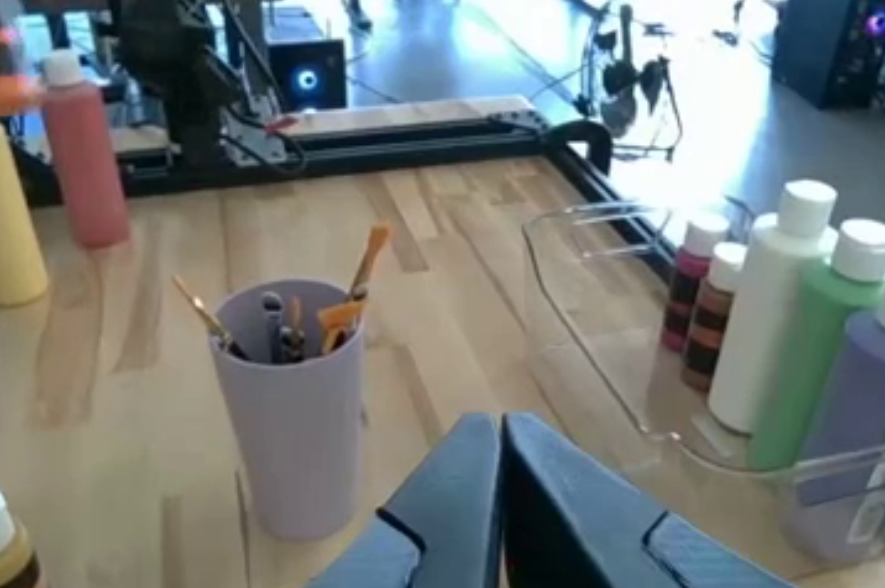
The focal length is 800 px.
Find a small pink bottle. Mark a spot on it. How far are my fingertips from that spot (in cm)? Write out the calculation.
Where the fingertips would meet: pixel (515, 454), depth ~ 10.9 cm
Small pink bottle: pixel (72, 100), depth ~ 63.7 cm
Forward = object depth - fingertip depth = 63.7 - 10.9 = 52.8 cm
Right of the fingertips ~ -30.3 cm
Down from the fingertips ~ -19.3 cm
Total distance = sqrt(forward**2 + right**2 + down**2) = sqrt(52.8**2 + (-30.3)**2 + (-19.3)**2) = 63.9 cm
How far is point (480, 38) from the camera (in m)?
3.850
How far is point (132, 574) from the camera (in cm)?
42.3
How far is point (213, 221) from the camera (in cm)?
74.5
